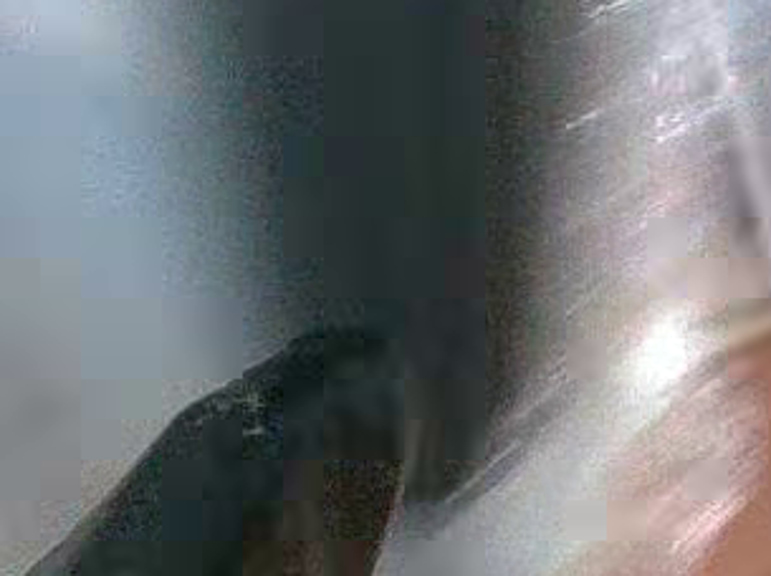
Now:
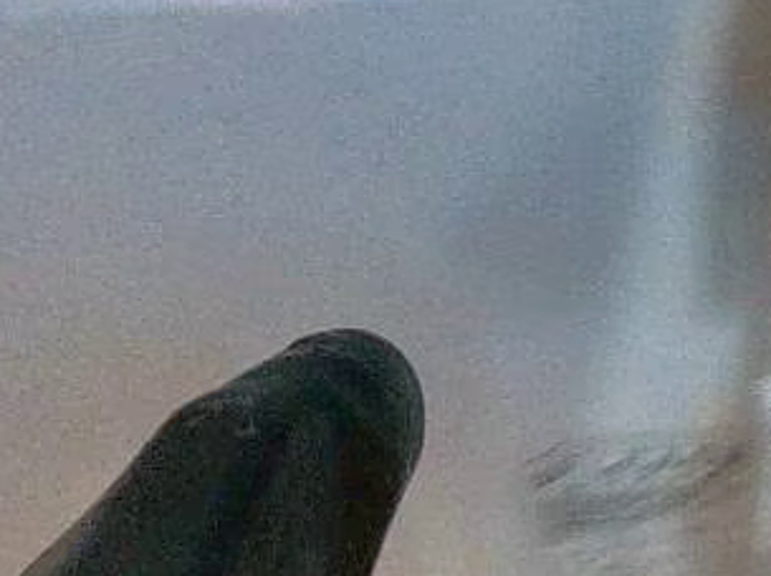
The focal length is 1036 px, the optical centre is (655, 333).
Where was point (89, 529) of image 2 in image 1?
on the gripper
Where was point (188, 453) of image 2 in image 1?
on the gripper
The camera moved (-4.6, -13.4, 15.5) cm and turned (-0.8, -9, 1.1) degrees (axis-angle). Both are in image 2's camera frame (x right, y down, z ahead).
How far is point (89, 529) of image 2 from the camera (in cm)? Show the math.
Match in image 1: it moves with the camera, so can't triangulate
Depth ≈ 6.5 cm
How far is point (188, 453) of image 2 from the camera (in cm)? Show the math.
Match in image 1: it moves with the camera, so can't triangulate
Depth ≈ 7.1 cm
